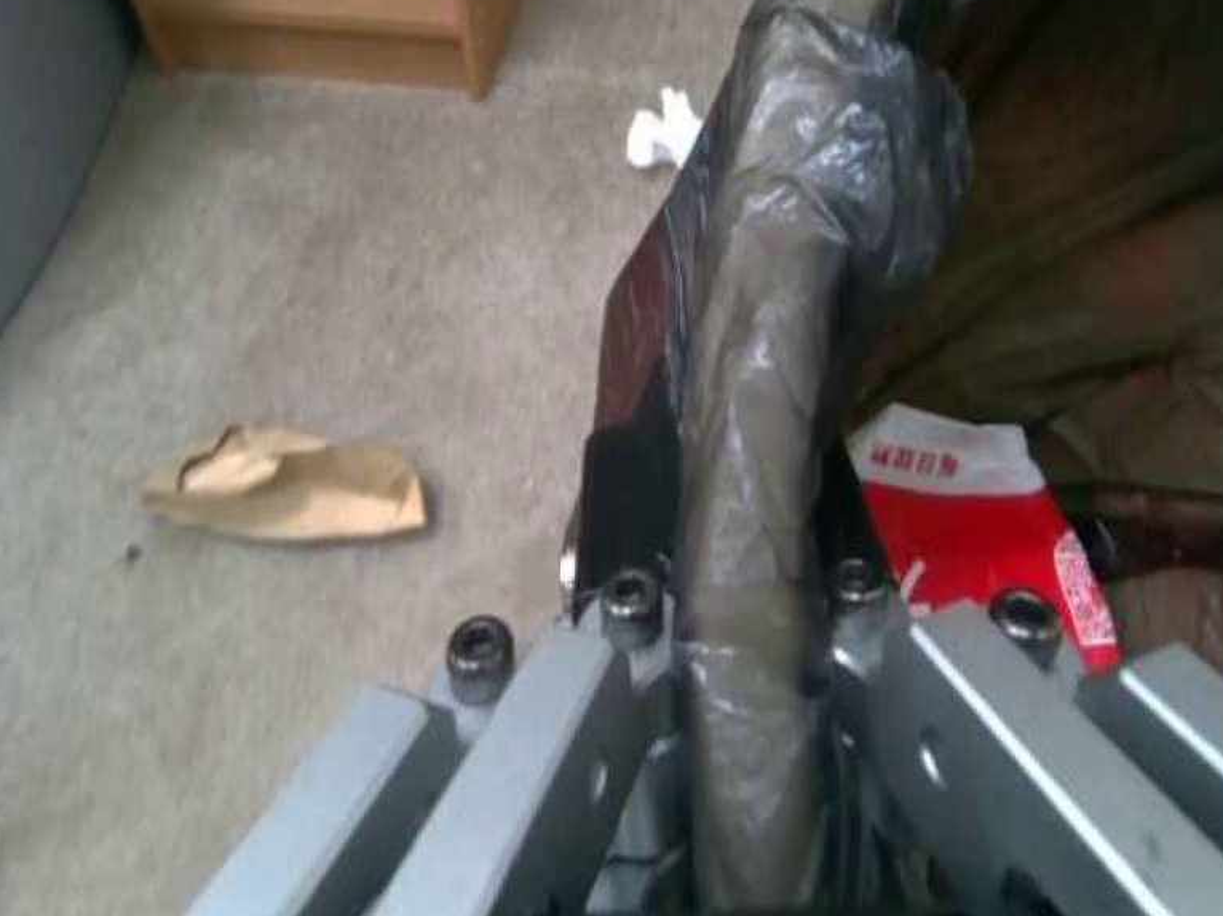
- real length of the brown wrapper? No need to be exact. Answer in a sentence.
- From one end to the other, the brown wrapper is roughly 222 mm.
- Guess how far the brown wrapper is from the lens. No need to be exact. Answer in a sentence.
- Measured from the camera, the brown wrapper is 599 mm away.
